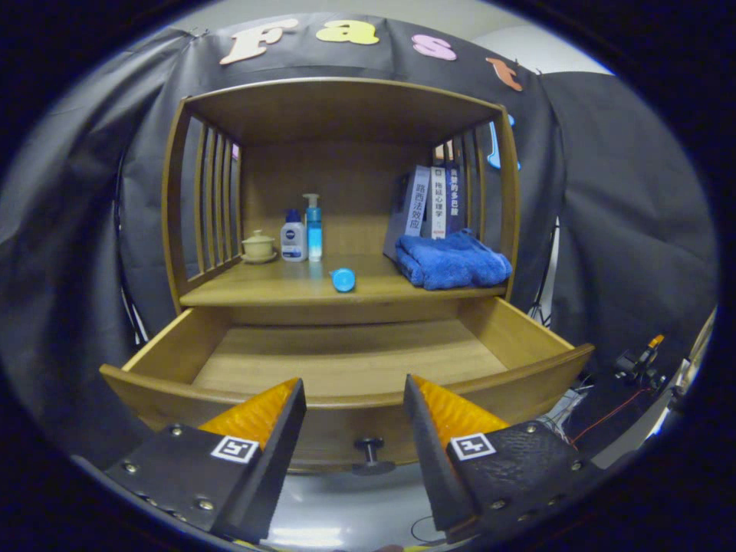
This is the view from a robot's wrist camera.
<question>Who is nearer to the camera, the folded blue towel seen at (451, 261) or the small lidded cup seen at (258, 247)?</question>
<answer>folded blue towel</answer>
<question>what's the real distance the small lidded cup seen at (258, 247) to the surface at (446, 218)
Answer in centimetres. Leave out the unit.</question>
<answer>43.9</answer>
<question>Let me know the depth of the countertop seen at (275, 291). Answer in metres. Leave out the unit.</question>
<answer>0.352</answer>
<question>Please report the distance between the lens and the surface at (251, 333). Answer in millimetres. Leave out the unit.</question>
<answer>426</answer>
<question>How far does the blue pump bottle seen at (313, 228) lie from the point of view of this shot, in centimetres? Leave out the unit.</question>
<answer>59.4</answer>
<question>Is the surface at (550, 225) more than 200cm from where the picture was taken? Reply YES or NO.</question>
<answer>NO</answer>
